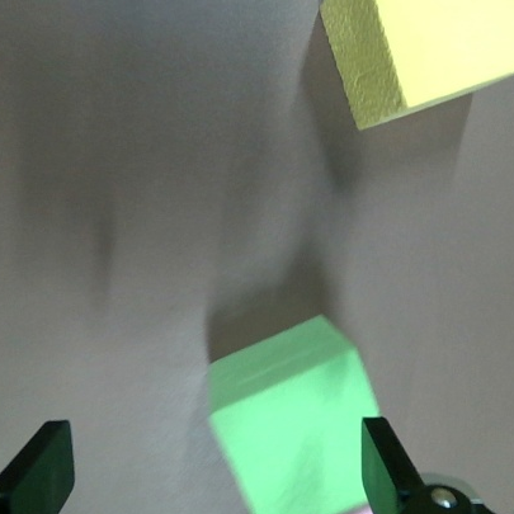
Sideways direction for the green block at pixel (291, 396) to reach alignment with the gripper, in image terms: left.
Along the image's vertical axis, the yellow block at pixel (432, 20) is displaced from the green block at pixel (291, 396) in this direction: up.
If the green block at pixel (291, 396) were picked up and set down at the yellow block at pixel (432, 20), it would have traveled across the image to the right.
